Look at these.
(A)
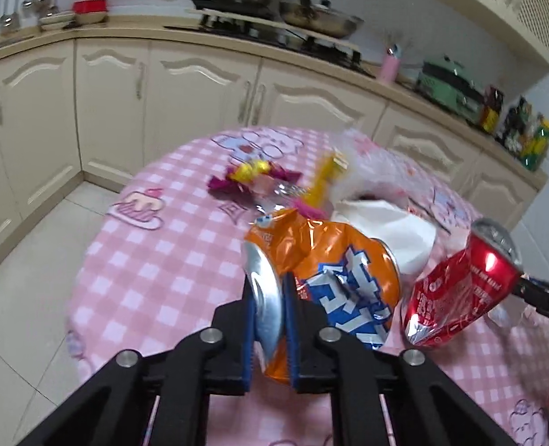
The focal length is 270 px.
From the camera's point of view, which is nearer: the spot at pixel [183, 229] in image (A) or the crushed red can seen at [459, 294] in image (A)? crushed red can seen at [459, 294] in image (A)
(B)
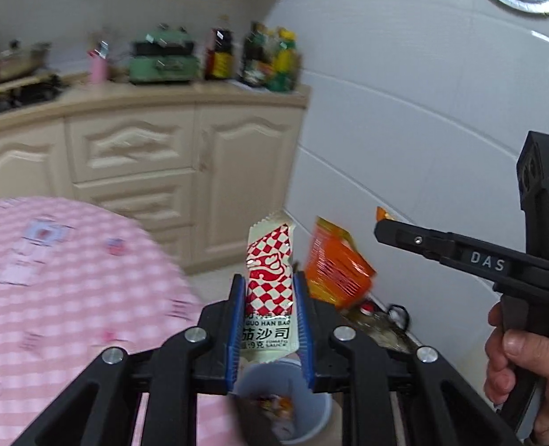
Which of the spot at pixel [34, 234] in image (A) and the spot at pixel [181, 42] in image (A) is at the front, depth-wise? spot at pixel [181, 42] in image (A)
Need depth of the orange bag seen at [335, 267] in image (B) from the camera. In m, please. 0.901
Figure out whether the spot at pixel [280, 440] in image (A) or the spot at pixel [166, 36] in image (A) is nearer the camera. spot at pixel [280, 440] in image (A)
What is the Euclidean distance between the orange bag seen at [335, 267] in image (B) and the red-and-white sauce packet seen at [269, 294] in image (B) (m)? 0.812
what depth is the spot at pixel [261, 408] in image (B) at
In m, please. 0.701
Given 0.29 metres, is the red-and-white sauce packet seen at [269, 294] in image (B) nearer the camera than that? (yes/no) yes
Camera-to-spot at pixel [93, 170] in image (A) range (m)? 1.091
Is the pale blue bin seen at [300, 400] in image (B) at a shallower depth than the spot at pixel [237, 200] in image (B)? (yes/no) yes
